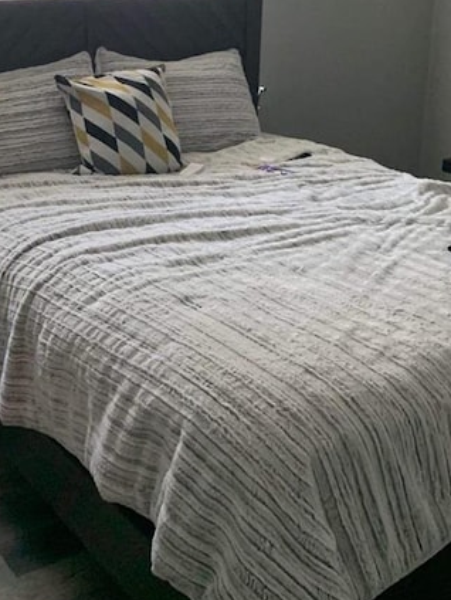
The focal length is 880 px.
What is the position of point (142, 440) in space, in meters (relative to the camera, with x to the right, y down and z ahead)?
(-0.16, 0.27, 1.73)

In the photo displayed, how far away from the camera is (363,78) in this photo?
415 centimetres

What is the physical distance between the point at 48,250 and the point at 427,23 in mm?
2840

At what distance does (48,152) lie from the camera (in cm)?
289

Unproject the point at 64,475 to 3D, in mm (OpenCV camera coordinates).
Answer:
(-384, 413, 2136)

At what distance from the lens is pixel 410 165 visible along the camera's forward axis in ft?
14.9

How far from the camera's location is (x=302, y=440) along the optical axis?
1.54 meters

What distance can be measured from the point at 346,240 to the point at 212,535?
1.01m

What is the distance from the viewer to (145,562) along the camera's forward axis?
1.85m

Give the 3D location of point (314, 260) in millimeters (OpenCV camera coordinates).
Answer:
(220, -101, 2210)

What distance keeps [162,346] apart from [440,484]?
57cm

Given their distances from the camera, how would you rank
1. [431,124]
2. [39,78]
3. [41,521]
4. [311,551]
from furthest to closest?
[431,124]
[39,78]
[41,521]
[311,551]

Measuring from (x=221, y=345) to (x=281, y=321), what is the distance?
166 mm

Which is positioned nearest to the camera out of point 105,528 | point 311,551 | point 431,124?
point 311,551

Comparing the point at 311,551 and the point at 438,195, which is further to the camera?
the point at 438,195

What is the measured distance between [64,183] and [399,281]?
1.18m

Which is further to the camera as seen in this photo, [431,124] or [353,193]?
[431,124]

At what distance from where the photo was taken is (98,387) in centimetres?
185

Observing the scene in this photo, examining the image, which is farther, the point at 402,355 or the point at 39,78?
the point at 39,78

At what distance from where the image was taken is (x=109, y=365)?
71.6 inches

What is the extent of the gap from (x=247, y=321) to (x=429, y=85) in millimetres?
2966

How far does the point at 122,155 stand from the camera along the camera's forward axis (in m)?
2.88

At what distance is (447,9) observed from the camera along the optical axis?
4235 mm
